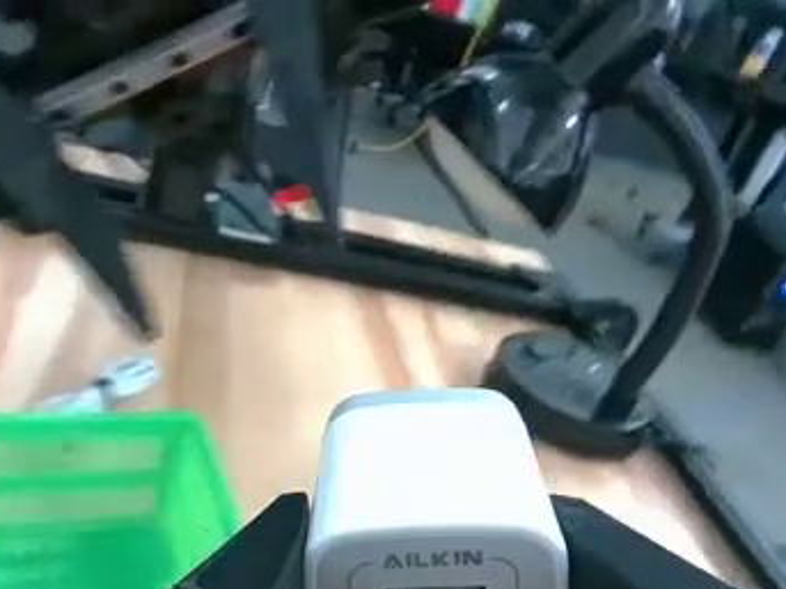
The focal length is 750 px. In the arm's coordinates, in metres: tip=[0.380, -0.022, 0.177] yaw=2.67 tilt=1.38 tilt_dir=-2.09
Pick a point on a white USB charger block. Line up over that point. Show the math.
White USB charger block: at (438, 553)
Going straight down, the gripper lands at: (441, 533)
Error right in the picture ≈ -0.006 m
Error up in the picture ≈ -0.019 m
Picture right, in the arm's axes = (cos(yaw), sin(yaw)) = (cos(2.67), sin(2.67)) = (-0.891, 0.454)
Picture up, in the arm's axes = (-sin(yaw), cos(yaw)) = (-0.454, -0.891)
Move = error right × picture right + error up × picture up = -0.006 × (-0.891, 0.454) + (-0.019) × (-0.454, -0.891) = (0.014, 0.014) m
Goal = tip + move = (0.380, -0.022) + (0.014, 0.014) = (0.394, -0.008) m
Distance to move = √(0.014² + 0.014²) = 0.01980 m
Lined up to begin with (within 0.02 m)? 0.01980 < 0.02, so yes
